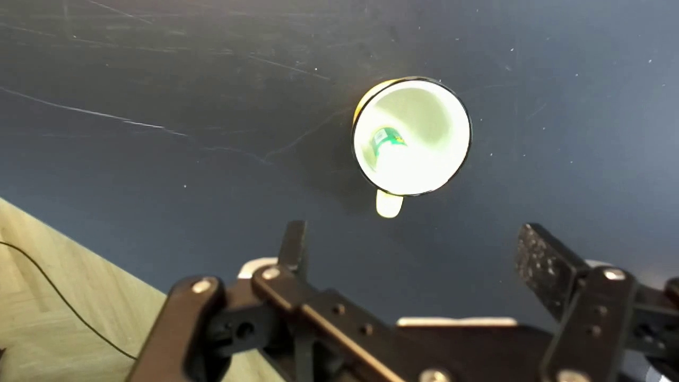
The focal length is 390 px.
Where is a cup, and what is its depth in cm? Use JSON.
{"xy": [411, 128], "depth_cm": 38.5}
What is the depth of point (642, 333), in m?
0.113
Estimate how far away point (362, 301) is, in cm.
45.8
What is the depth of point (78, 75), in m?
0.370
